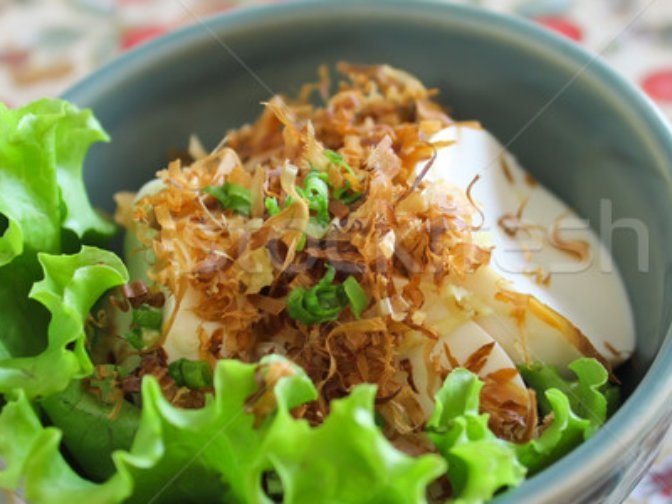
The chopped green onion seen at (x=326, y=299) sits 10.7 inches from the camera.
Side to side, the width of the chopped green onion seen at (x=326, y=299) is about 0.4 inches.
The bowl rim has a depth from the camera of 9.6 inches.
